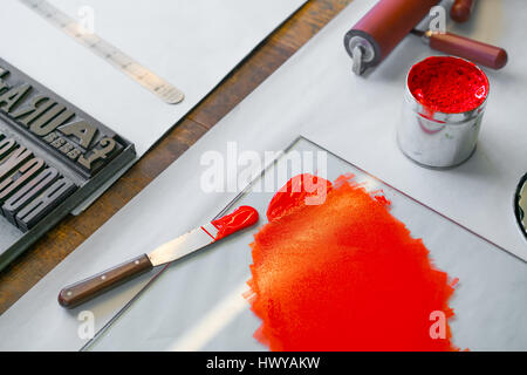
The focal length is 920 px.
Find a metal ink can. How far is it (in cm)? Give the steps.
Pixel: (437, 123)
Edge pixels: (428, 166), (457, 58)
Size in pixels = sqrt((457 - 428)^2 + (166 - 58)^2) = 112 px
Real size: about 13.6 cm
Distance from the camera = focal length * real size / size in pixels = 920 * 13.6 / 112 = 111.7 cm
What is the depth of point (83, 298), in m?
1.054
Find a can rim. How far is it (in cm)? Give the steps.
Pixel: (447, 115)
Edge pixels: (405, 93), (486, 103)
Size in pixels = sqrt((486 - 405)^2 + (103 - 93)^2) = 82 px
Real size: about 9.5 cm
Distance from the camera = focal length * real size / size in pixels = 920 * 9.5 / 82 = 106.6 cm
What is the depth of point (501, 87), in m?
1.233
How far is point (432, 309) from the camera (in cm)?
104.4
